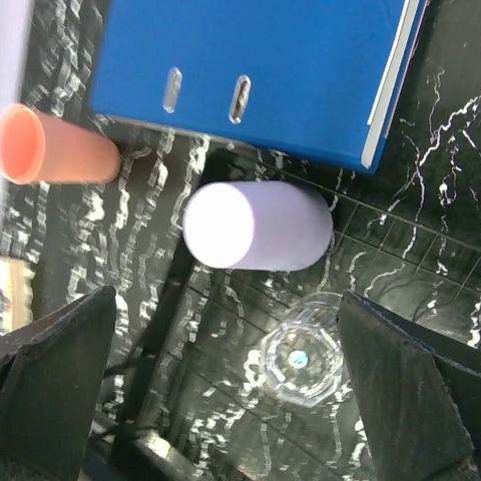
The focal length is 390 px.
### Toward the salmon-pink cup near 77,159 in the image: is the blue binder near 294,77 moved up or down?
down

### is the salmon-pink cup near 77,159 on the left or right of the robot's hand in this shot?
left

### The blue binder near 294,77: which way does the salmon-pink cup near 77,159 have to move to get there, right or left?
right

